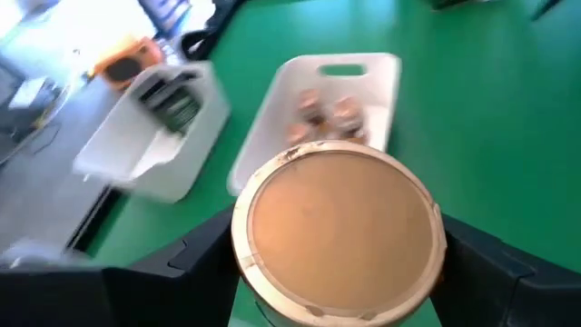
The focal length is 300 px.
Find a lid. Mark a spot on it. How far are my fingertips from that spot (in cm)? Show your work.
Where the fingertips would meet: at (320, 218), depth ~ 11.0 cm
Lid: at (338, 230), depth ~ 7.8 cm
Ahead = object depth - fingertip depth = 7.8 - 11.0 = -3.2 cm
Right of the fingertips ~ 0.2 cm
Down from the fingertips ~ -0.2 cm
Total distance = sqrt(ahead**2 + right**2 + down**2) = sqrt((-3.2)**2 + 0.2**2 + (-0.2)**2) = 3.2 cm
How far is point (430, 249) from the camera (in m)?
0.07
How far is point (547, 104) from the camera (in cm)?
32.4
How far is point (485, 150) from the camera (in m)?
0.32
